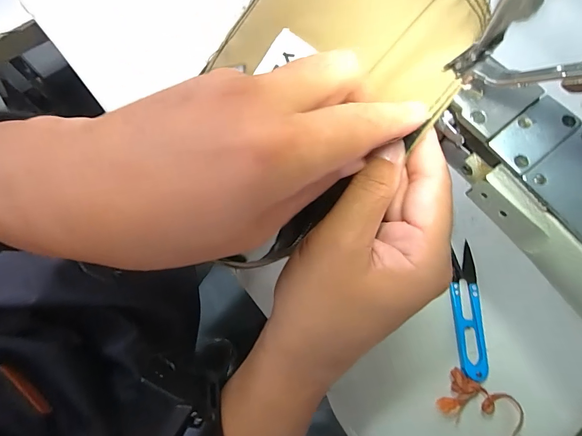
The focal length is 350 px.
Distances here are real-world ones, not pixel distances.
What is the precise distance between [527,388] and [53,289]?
1.453 ft

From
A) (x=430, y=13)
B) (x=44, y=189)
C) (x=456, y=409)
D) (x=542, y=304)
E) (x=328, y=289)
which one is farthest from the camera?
(x=542, y=304)

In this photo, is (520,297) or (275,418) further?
(520,297)

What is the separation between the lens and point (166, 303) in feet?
1.37

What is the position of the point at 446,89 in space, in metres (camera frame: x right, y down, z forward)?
(0.076, -0.062, 0.170)

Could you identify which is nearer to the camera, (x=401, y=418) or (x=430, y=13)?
(x=430, y=13)

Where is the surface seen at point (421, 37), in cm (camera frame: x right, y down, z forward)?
(6.5, -9.1, 17.6)

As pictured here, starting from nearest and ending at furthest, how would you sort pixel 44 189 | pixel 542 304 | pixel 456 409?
pixel 44 189 < pixel 456 409 < pixel 542 304

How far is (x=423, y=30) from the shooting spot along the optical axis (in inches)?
6.92

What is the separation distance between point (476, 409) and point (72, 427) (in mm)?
362

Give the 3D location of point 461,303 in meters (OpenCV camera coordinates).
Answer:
(0.131, 0.066, 0.269)

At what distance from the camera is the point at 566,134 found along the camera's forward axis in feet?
0.54

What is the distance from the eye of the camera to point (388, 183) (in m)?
0.17

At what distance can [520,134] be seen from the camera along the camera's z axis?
0.541 ft

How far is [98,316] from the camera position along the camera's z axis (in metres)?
0.40

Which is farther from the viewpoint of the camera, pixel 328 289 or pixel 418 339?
pixel 418 339

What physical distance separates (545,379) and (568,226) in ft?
0.52

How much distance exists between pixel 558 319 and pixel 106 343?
16.91 inches

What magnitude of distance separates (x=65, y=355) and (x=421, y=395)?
356 millimetres

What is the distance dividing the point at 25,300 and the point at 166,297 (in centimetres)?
13.8

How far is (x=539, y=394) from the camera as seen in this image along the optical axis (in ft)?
0.81

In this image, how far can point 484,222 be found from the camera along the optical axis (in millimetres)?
297

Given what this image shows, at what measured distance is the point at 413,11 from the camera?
17.5 cm
